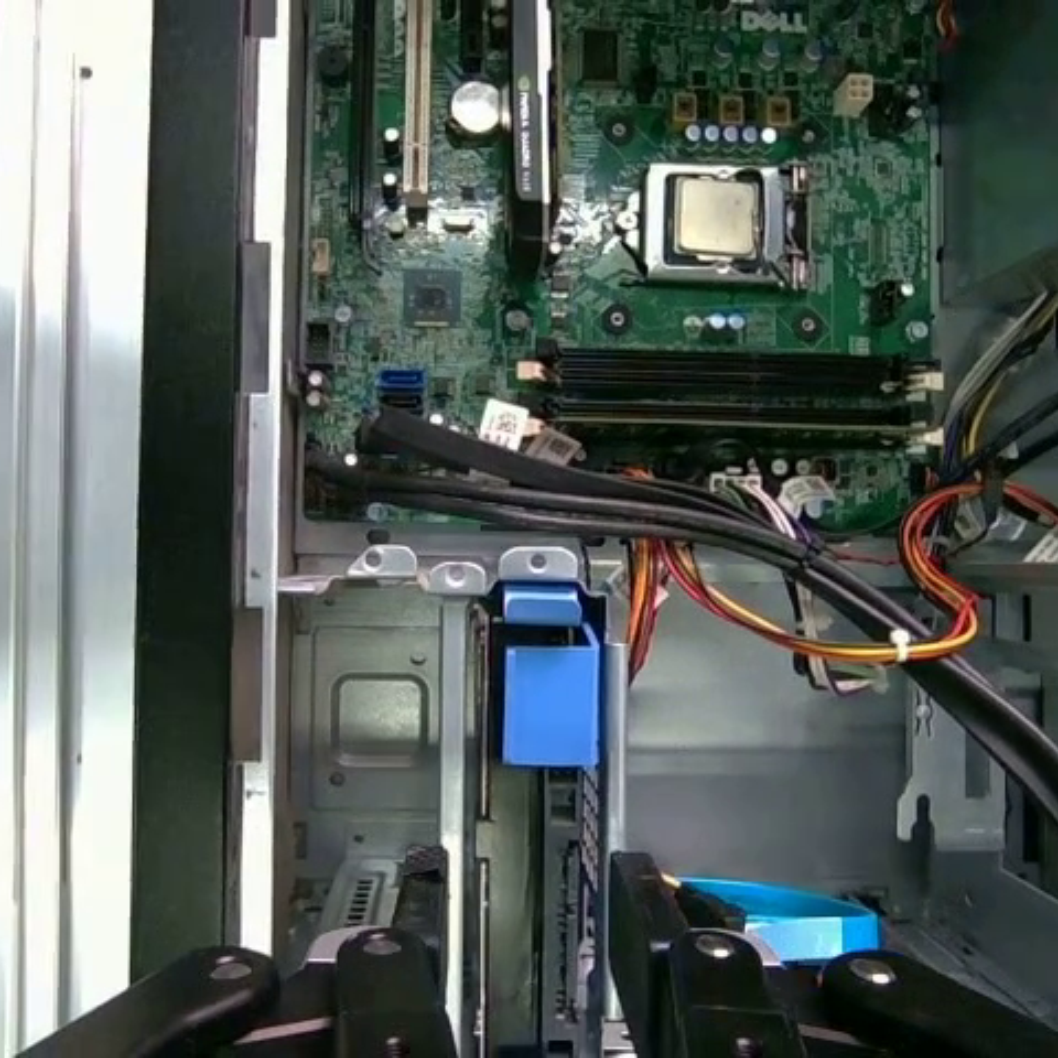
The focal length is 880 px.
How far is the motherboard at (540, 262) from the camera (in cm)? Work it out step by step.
Actual size ≈ 24.4 cm
Edges: (305, 261), (931, 265)
Size in the image = √((931 − 305)² + (265 − 261)²) = 626 px
Depth = focal length × actual size / size in the image = 880 × 24.4 / 626 = 34.3 cm
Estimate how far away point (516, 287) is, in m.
0.333
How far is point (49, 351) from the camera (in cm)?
34.7
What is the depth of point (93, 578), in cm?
34.5
